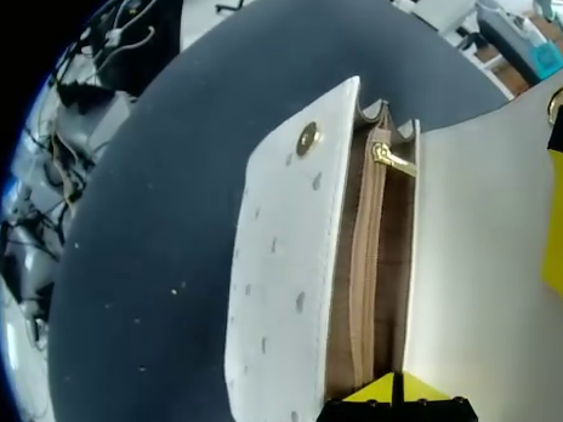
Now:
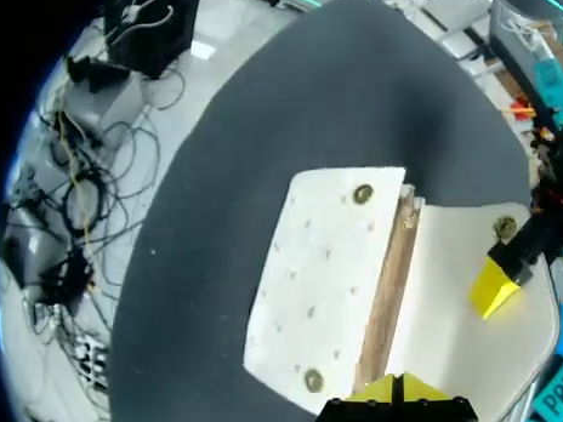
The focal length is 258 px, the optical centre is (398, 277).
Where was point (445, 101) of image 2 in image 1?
[429, 67]
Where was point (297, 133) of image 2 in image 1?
[234, 101]
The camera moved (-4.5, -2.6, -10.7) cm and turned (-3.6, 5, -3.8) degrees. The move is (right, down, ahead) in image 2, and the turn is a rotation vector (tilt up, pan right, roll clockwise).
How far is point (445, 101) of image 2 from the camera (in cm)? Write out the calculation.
Match in image 1: (429, 67)
Lens distortion: too large to triangulate
Estimated depth ≈ 41.8 cm
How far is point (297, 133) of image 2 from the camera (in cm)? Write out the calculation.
Match in image 1: (234, 101)
Lens distortion: too large to triangulate
Estimated depth ≈ 25.0 cm
